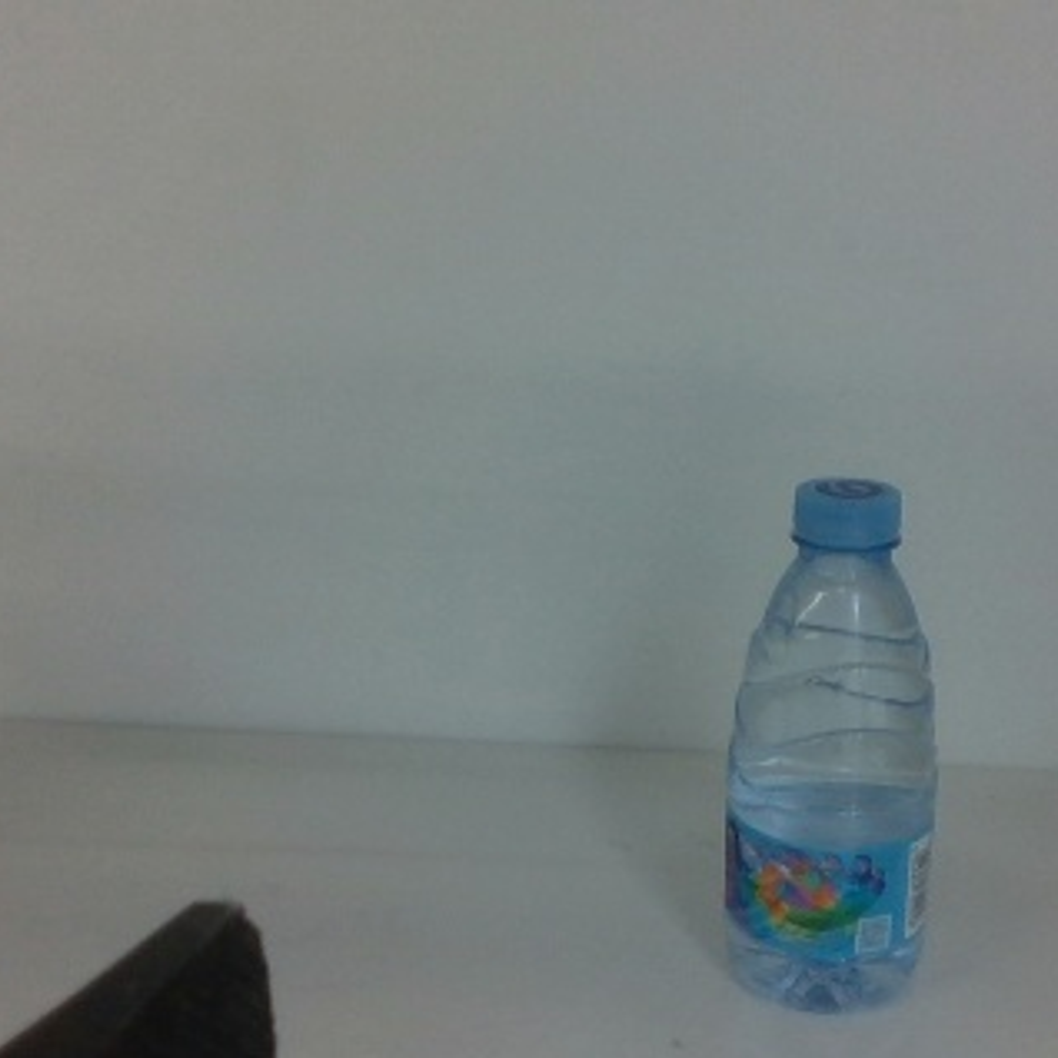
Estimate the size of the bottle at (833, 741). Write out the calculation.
Real span ≈ 16.9 cm
Endpoints: (820, 1010), (847, 482)
Span in the image = √((847 - 820)² + (1010 - 482)²) = 529 px
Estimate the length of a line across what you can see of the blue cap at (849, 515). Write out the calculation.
Real span ≈ 3.0 cm
Endpoints: (796, 515), (899, 515)
Span in the image = 899 - 796 = 103 px
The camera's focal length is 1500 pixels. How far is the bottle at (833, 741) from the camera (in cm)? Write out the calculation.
Distance = focal length × real span / span in the image = 1500 × 16.9 / 529 = 47.9 cm
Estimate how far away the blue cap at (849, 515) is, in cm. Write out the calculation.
Distance = focal length × real span / span in the image = 1500 × 3.0 / 103 = 43.7 cm
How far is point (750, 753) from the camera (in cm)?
47.3
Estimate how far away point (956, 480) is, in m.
0.63
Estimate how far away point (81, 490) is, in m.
0.67
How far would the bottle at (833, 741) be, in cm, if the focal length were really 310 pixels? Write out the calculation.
Distance = focal length × real span / span in the image = 310 × 16.9 / 529 = 9.9 cm
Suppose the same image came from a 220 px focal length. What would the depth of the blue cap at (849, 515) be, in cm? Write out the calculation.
Distance = focal length × real span / span in the image = 220 × 3.0 / 103 = 6.4 cm
